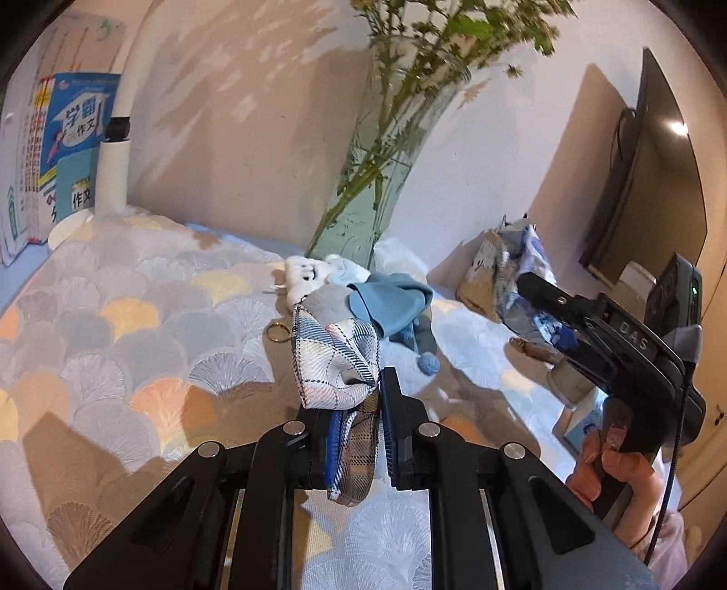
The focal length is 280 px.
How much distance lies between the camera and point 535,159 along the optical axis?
13.60 inches

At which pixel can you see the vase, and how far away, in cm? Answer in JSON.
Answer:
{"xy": [386, 182], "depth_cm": 29.4}

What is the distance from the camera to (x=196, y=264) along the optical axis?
241mm

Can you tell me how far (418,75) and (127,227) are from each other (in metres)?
0.341

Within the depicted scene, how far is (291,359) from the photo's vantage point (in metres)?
0.196

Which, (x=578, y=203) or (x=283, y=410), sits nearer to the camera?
(x=283, y=410)

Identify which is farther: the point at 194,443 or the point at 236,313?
the point at 236,313

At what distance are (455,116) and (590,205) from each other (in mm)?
359

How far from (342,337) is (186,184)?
0.350m

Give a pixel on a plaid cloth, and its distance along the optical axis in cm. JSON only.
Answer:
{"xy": [339, 359], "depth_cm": 9.8}

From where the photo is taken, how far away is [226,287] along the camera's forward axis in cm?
23.3

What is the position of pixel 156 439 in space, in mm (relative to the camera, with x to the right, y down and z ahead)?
(-109, 73, 105)

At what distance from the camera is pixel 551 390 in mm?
280

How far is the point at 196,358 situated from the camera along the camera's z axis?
0.160 meters

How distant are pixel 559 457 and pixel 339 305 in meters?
0.252

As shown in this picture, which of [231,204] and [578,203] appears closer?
[231,204]

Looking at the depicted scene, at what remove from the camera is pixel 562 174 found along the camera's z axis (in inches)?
14.25

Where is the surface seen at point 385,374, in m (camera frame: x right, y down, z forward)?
(0.010, 0.030, 0.112)

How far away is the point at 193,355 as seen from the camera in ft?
0.529
